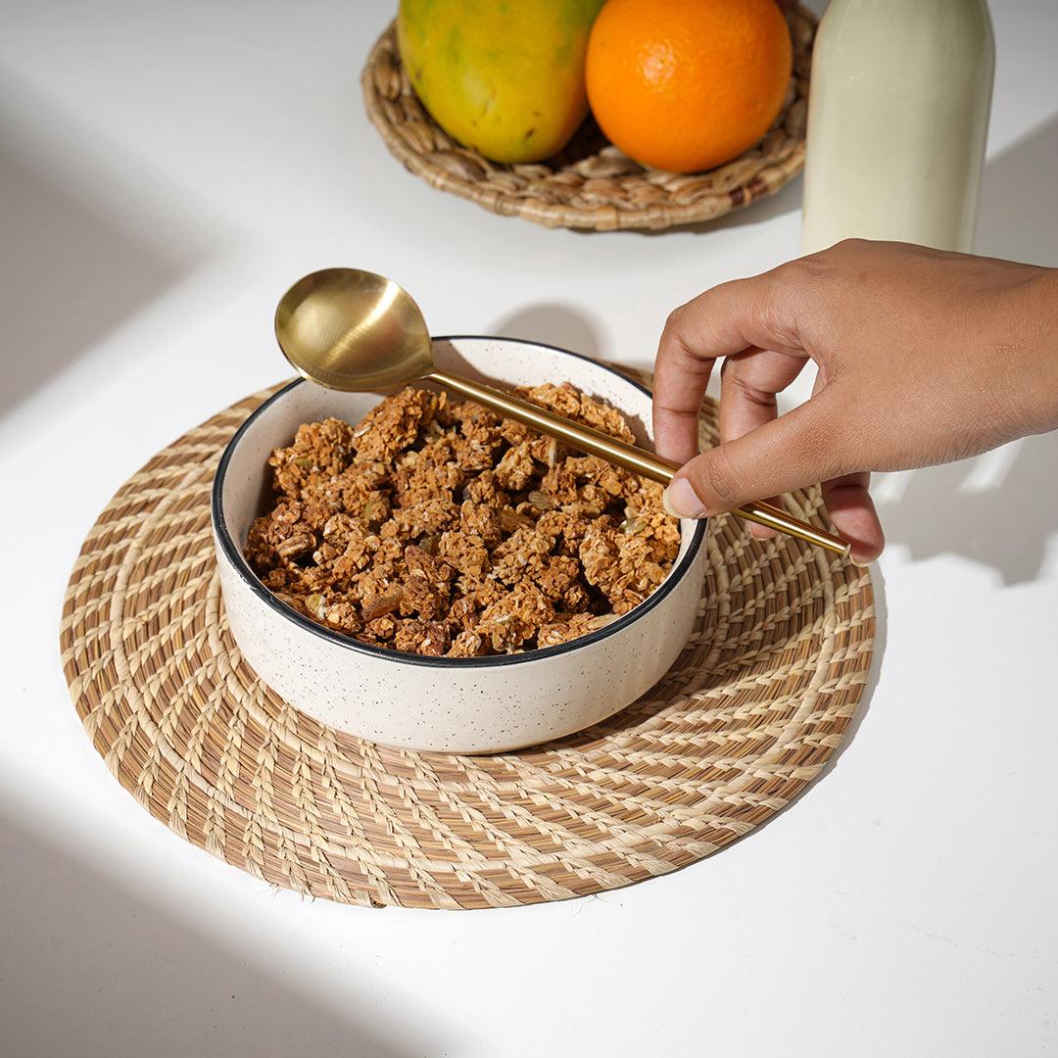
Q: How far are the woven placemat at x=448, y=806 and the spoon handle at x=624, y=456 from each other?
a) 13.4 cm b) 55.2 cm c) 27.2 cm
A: a
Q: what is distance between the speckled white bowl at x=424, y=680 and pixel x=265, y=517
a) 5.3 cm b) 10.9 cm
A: b
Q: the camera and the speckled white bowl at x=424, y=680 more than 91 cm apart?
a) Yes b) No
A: b
